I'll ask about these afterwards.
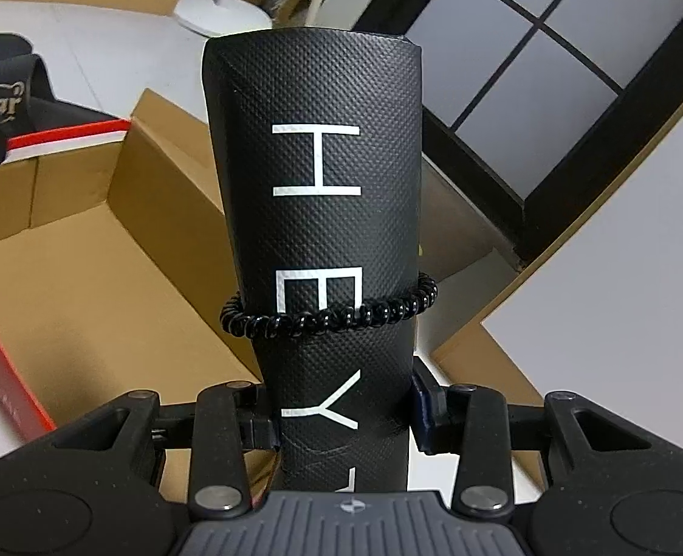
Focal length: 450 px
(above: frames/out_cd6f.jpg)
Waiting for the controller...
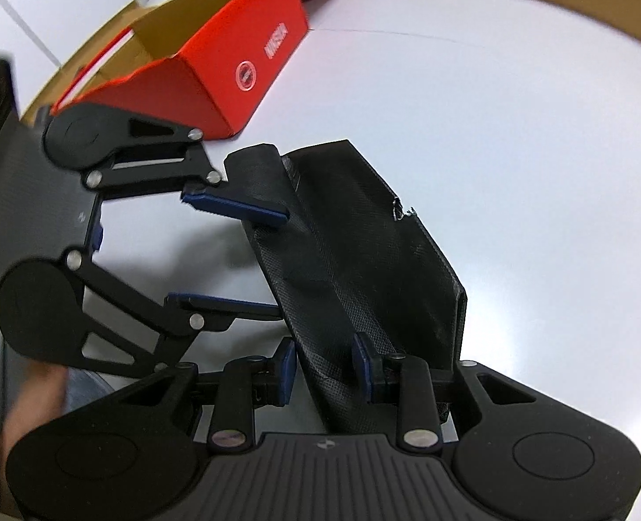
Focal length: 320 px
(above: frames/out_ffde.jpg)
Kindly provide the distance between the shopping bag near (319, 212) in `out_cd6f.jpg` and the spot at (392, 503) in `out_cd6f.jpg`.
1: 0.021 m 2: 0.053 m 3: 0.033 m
2
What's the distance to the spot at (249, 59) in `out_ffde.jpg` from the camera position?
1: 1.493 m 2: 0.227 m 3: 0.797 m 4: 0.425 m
2
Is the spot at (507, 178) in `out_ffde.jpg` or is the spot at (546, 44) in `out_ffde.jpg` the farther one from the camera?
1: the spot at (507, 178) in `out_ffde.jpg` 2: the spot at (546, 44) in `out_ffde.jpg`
2
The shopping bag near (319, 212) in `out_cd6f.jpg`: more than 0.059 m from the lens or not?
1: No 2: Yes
2
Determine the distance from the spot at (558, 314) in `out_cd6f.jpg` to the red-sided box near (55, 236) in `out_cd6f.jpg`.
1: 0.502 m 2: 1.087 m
1
